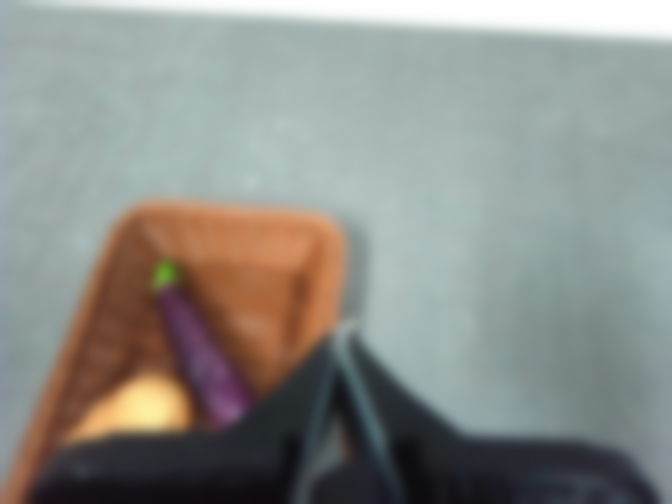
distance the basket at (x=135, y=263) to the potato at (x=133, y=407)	13.0 cm
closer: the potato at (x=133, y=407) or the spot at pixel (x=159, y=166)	the potato at (x=133, y=407)
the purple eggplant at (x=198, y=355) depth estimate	35.1 cm
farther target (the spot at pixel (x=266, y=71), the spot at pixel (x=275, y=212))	the spot at pixel (x=266, y=71)
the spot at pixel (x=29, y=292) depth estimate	43.4 cm
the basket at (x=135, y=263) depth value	39.8 cm
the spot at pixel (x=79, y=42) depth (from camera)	60.9 cm
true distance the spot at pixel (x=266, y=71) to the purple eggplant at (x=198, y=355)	37.3 cm
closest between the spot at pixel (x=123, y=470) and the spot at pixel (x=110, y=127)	the spot at pixel (x=123, y=470)
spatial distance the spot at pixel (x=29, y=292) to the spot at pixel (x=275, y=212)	24.2 cm
